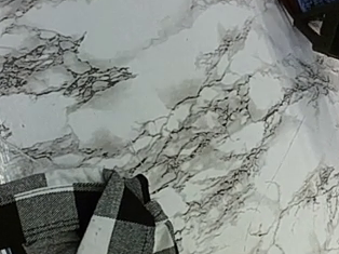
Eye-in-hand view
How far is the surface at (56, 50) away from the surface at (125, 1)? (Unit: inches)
4
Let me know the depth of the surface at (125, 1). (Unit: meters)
0.33
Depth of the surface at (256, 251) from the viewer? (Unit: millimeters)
352
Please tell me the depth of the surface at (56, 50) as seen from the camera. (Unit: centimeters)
28
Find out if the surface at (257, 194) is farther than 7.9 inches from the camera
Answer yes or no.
Yes
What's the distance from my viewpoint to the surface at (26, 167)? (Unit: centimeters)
25
